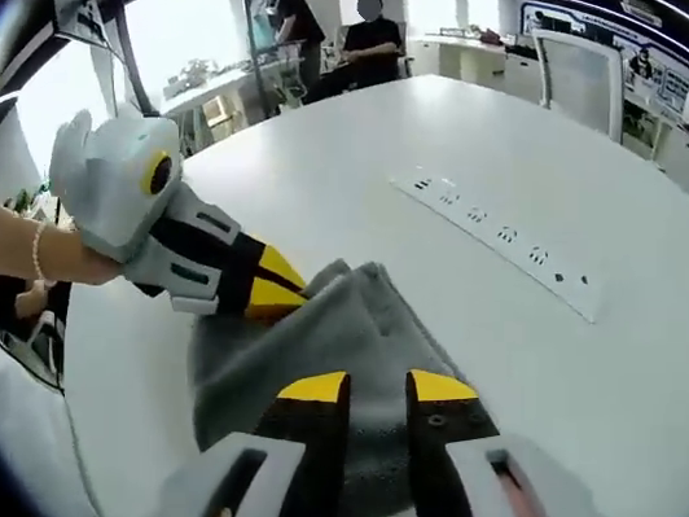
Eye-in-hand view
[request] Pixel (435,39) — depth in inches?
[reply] about 93.0 inches
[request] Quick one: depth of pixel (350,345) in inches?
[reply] about 6.8 inches
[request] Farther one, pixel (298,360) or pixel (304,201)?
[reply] pixel (304,201)
